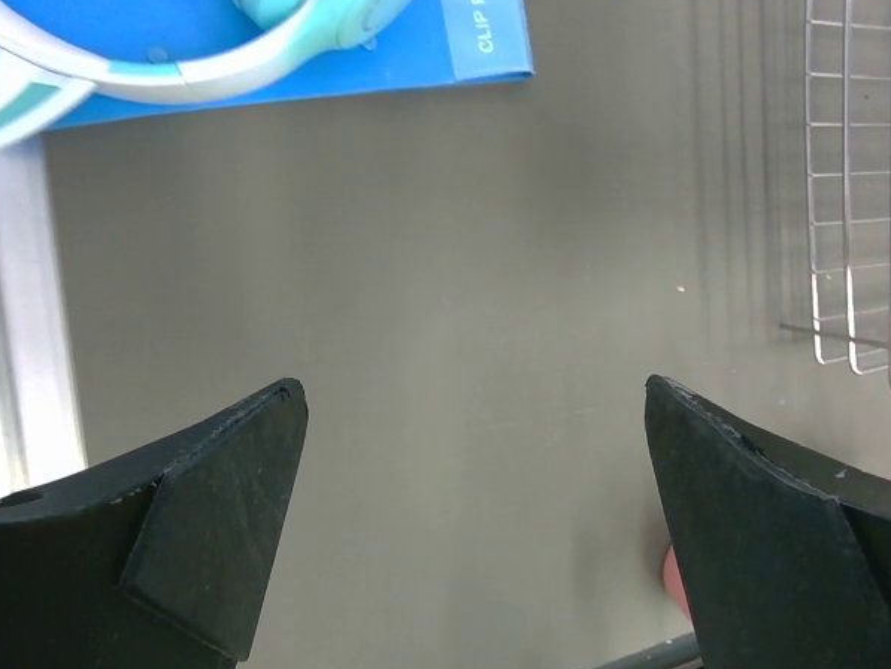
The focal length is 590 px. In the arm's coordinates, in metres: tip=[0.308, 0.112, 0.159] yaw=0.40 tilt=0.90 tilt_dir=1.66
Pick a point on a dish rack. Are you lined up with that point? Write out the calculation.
Dish rack: pixel (867, 44)
Where the gripper would land if lowered vertically: (368, 349)
Error right in the image ≈ 0.345 m
Error up in the image ≈ 0.199 m
Image right, in the arm's axes = (cos(yaw), sin(yaw)) = (cos(0.40), sin(0.40)) = (0.921, 0.389)
Image up, in the arm's axes = (-sin(yaw), cos(yaw)) = (-0.389, 0.921)
Move = error right × image right + error up × image up = 0.345 × (0.921, 0.389) + 0.199 × (-0.389, 0.921) = (0.240, 0.317) m
New position = tip + move = (0.308, 0.112) + (0.240, 0.317) = (0.548, 0.429) m
Distance to move = √(0.240² + 0.317²) = 0.398 m
Lined up (within 0.02 m)? 0.398 ≥ 0.02, so no
